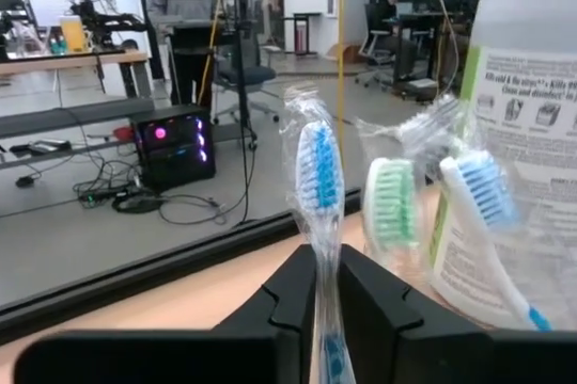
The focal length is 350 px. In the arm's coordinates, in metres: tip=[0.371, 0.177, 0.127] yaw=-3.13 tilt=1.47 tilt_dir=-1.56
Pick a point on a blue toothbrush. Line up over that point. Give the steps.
Blue toothbrush: pixel (320, 171)
Spot straight below the gripper: (323, 255)
Gap right in the image ≈ -0.002 m
Gap up in the image ≈ 0.007 m
Image right, in the arm's axes = (cos(yaw), sin(yaw)) = (cos(-3.13), sin(-3.13)) = (-1.000, -0.012)
Image up, in the arm's axes = (-sin(yaw), cos(yaw)) = (0.012, -1.000)
Move = gap right × image right + gap up × image up = -0.002 × (-1.000, -0.012) + 0.007 × (0.012, -1.000) = (0.002, -0.007) m
New position = tip + move = (0.371, 0.177) + (0.002, -0.007) = (0.373, 0.170) m
Distance to move = √(0.002² + (-0.007)²) = 0.007 m
Lined up already (within 0.02 m)? 0.007 < 0.02, so yes
